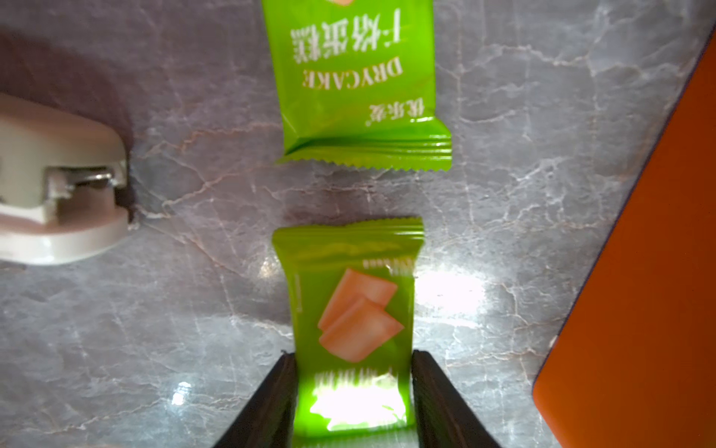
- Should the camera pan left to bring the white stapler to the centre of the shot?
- Yes.
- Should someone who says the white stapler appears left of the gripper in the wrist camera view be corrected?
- No.
